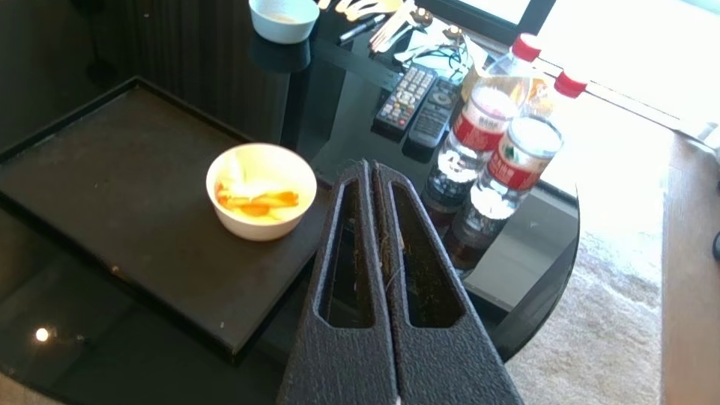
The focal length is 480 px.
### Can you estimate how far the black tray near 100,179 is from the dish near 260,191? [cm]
18.2 cm

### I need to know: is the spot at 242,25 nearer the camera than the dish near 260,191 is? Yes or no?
no

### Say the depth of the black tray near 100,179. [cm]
53.0 cm

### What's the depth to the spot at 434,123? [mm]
742 mm

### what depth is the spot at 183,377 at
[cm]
42.3 cm

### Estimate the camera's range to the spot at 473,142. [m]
0.627 m

